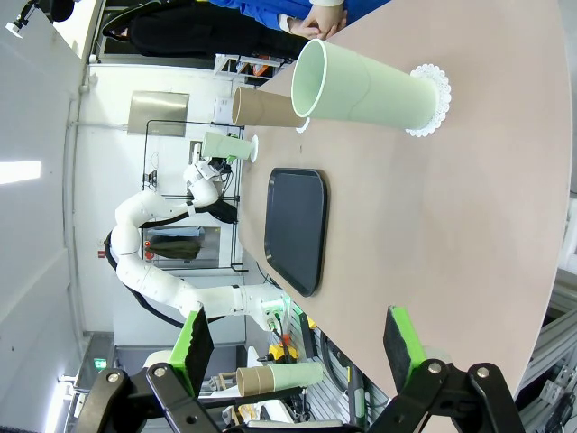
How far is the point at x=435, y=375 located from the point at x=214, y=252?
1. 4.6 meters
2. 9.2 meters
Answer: 1. 4.6 meters
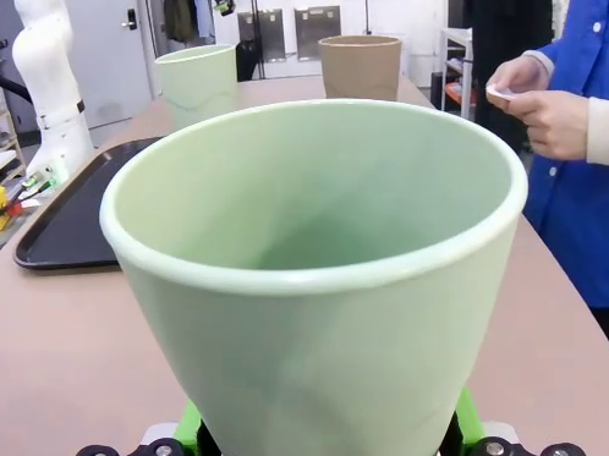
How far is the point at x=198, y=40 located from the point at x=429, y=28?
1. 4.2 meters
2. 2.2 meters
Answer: 2. 2.2 meters
